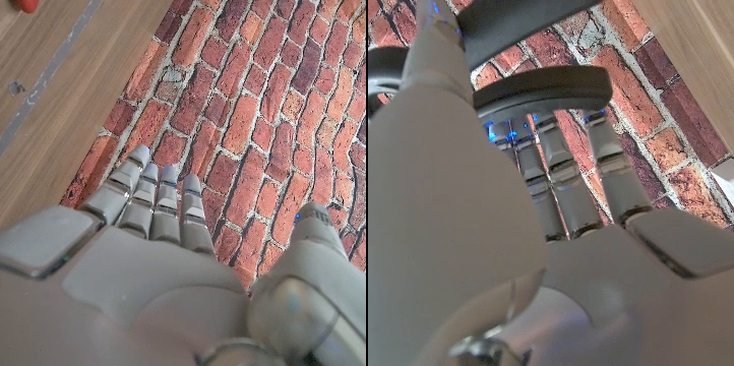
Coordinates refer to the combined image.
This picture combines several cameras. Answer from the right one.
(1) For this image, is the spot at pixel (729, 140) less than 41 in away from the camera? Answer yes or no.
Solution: Yes
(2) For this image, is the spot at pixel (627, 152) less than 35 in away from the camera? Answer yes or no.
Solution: Yes
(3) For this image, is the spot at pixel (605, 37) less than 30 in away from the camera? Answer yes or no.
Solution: Yes
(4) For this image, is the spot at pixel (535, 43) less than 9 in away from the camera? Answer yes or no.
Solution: No
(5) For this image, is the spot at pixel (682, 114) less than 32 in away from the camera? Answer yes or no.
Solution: Yes
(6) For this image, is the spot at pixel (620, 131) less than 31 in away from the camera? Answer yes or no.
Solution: Yes
